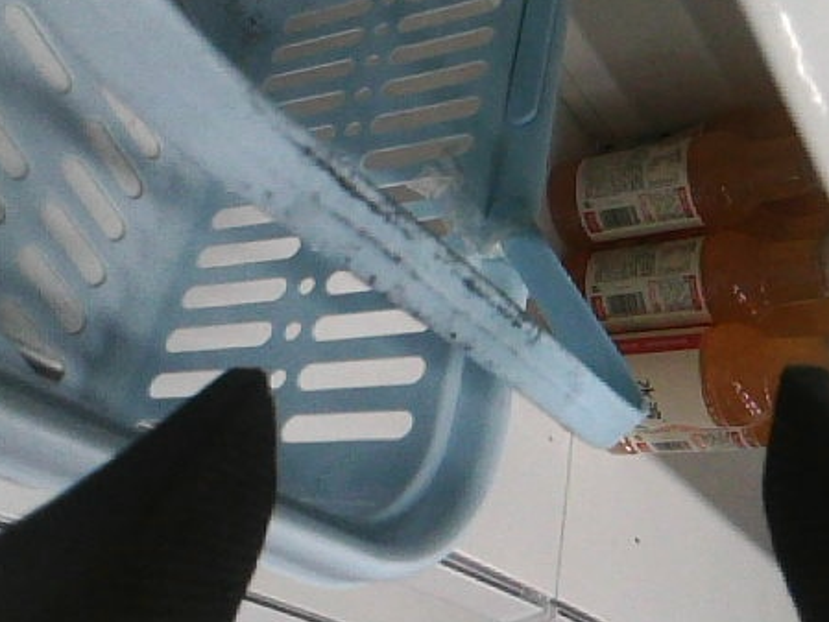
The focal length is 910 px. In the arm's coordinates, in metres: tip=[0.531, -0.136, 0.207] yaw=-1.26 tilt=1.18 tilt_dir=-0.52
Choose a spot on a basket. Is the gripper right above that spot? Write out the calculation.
Basket: pixel (263, 26)
Spot straight below the gripper: (61, 441)
Error right in the image ~ 0.161 m
Error up in the image ~ 0.189 m
Image right, in the arm's axes = (cos(yaw), sin(yaw)) = (cos(-1.26), sin(-1.26)) = (0.306, -0.952)
Image up, in the arm's axes = (-sin(yaw), cos(yaw)) = (0.952, 0.306)
Move = error right * image right + error up * image up = 0.161 * (0.306, -0.952) + 0.189 * (0.952, 0.306) = (0.229, -0.095) m
New position = tip + move = (0.531, -0.136) + (0.229, -0.095) = (0.760, -0.231) m
Distance to move = sqrt(0.229**2 + (-0.095)**2) = 0.248 m
Lined up (within 0.02 m)? 0.248 >= 0.02, so no
